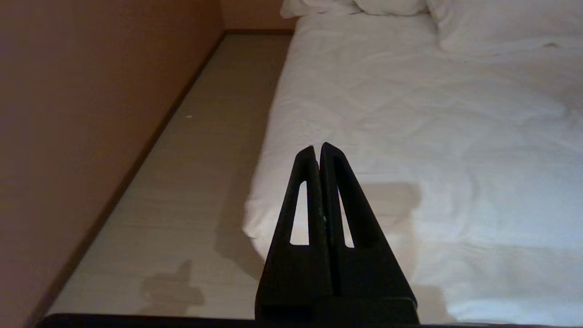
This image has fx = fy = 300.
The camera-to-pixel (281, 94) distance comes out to 77.0 centimeters.
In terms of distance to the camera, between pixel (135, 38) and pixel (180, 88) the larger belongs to pixel (180, 88).
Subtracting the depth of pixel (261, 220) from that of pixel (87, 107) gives 52.9 centimeters.
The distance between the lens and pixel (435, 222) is 49.2 centimeters.
